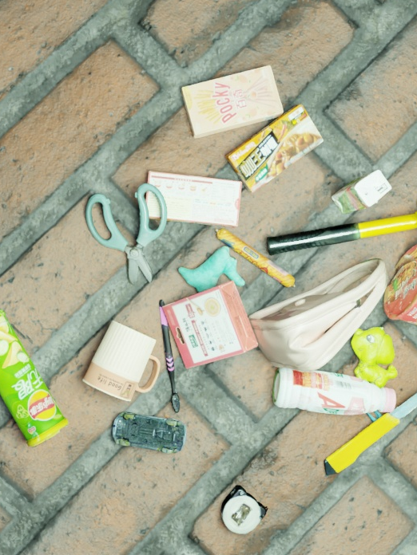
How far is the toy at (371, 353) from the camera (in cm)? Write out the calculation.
Edge pixels: (377, 326), (377, 386)
Real size ~ 10.1 cm
Apparent size = 386 - 326 = 60 px
Focal length ~ 730 px
Depth = focal length * real size / apparent size = 730 * 10.1 / 60 = 122.9 cm
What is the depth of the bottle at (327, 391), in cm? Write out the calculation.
Edge pixels: (273, 385), (396, 402)
Real size ~ 20.4 cm
Apparent size = sqrt((396 - 273)**2 + (402 - 385)**2) = 124 px
Depth = focal length * real size / apparent size = 730 * 20.4 / 124 = 120.1 cm
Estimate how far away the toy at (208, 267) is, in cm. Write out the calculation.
Edge pixels: (188, 283), (236, 260)
Real size ~ 9.0 cm
Apparent size = sqrt((236 - 188)**2 + (283 - 260)**2) = 53 px
Depth = focal length * real size / apparent size = 730 * 9.0 / 53 = 124.0 cm
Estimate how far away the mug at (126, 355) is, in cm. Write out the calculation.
Edge pixels: (142, 333), (112, 396)
Real size ~ 11.3 cm
Apparent size = sqrt((142 - 112)**2 + (396 - 333)**2) = 70 px
Depth = focal length * real size / apparent size = 730 * 11.3 / 70 = 117.8 cm
